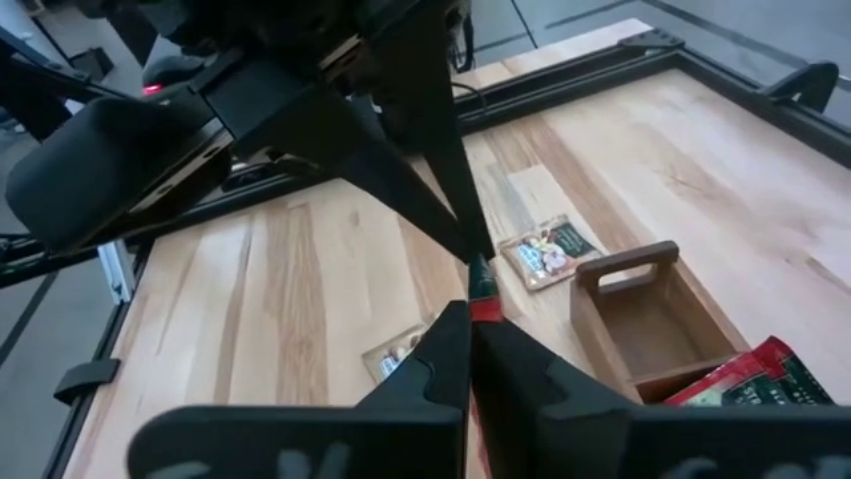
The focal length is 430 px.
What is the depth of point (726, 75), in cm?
49.2
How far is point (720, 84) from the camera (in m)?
0.495
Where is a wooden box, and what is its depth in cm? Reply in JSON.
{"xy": [657, 333], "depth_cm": 31.2}
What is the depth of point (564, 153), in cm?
49.0
